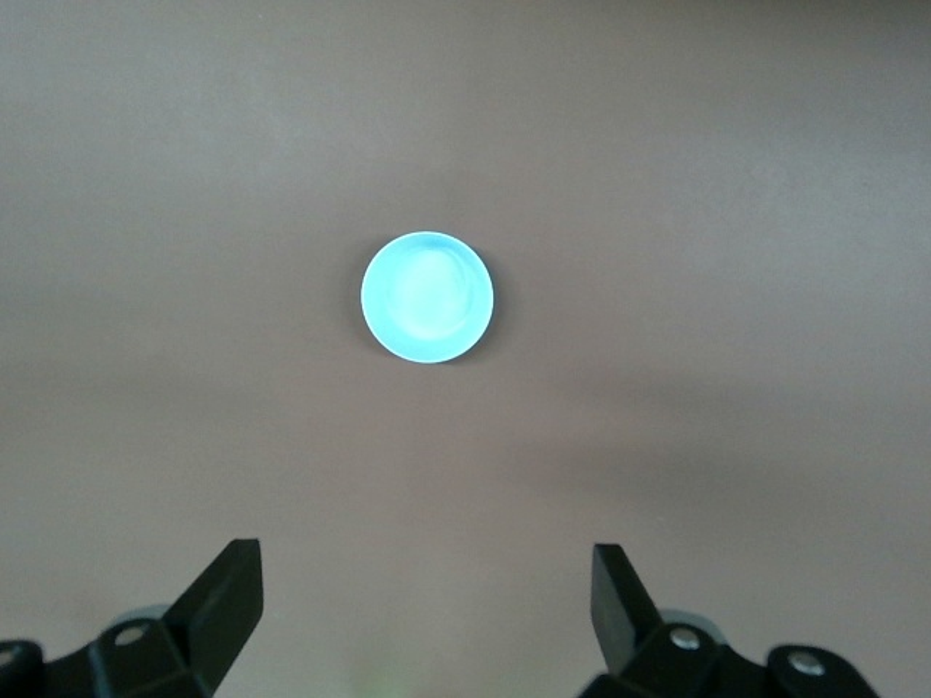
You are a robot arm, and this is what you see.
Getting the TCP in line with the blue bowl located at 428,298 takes 3 cm left and 7 cm up.
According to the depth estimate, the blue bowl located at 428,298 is 55 cm from the camera.
